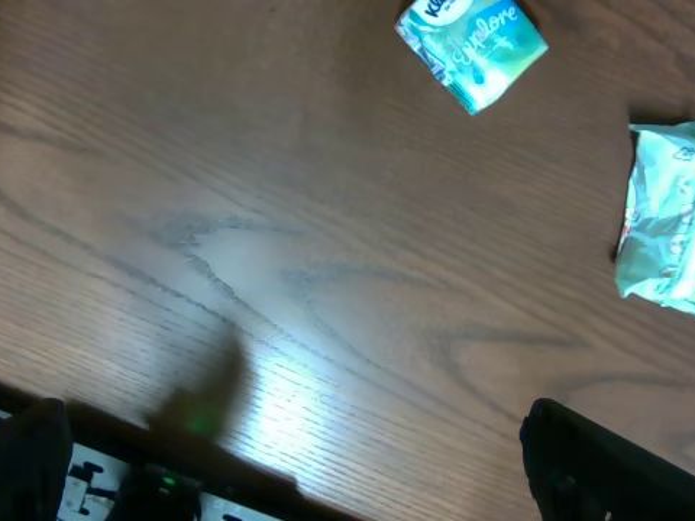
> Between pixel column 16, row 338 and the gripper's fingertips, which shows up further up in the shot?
pixel column 16, row 338
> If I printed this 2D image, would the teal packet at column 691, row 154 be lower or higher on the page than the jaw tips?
higher
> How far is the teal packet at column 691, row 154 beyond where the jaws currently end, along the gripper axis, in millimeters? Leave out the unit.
228
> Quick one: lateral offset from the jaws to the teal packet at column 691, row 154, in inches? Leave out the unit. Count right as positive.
10.1
